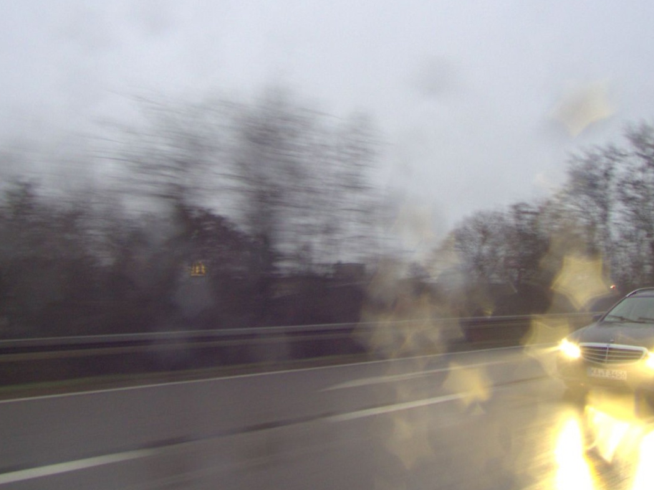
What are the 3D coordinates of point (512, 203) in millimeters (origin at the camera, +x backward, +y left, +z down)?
(-31636, -9252, -1942)

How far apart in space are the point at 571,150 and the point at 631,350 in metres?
27.3

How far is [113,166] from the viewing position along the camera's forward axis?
14.7 meters

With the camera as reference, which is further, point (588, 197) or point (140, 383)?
point (588, 197)

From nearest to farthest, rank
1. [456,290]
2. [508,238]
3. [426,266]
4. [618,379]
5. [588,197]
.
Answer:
1. [618,379]
2. [426,266]
3. [456,290]
4. [508,238]
5. [588,197]

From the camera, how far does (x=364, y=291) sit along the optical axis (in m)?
17.1

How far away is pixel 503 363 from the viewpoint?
1165cm

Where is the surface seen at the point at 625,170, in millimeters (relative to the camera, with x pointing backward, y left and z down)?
(-31485, -14701, -3503)

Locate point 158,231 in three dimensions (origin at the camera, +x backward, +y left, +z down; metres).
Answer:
(-13.36, 3.69, -0.29)

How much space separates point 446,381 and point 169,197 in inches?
265

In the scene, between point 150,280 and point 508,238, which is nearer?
point 150,280

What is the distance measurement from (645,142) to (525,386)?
2602 cm

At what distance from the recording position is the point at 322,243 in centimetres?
1665

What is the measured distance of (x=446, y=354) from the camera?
13.4 m

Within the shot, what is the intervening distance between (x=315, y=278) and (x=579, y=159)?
2230 cm

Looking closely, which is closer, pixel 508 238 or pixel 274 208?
pixel 274 208

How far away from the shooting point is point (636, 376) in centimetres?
827

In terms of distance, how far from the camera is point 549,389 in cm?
910

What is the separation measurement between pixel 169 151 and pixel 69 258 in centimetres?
326

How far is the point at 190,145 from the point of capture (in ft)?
43.9

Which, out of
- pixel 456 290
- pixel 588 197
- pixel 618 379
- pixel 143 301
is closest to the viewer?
pixel 618 379

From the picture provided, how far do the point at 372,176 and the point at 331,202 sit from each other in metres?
2.34

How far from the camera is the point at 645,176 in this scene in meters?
32.0
